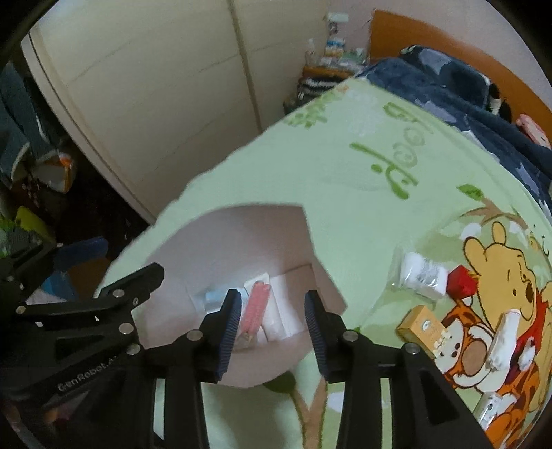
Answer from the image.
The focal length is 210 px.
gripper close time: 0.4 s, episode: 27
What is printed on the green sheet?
The green sheet is printed with cartoon animal characters and leafy shapes.
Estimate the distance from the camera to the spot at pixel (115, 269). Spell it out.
Thirty-nine centimetres.
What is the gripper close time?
The gripper close time is 0.4 s.
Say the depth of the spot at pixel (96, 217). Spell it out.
Ninety-six centimetres.
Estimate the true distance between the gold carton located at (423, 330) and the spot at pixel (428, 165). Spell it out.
Forty-one centimetres.
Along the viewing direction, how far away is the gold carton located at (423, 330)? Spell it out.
Twenty-three centimetres.
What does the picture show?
A black gripper is over an open pale bin on a bed with a green cartoon-print sheet, with several small objects lying nearby.
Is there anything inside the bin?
Yes, a few items.
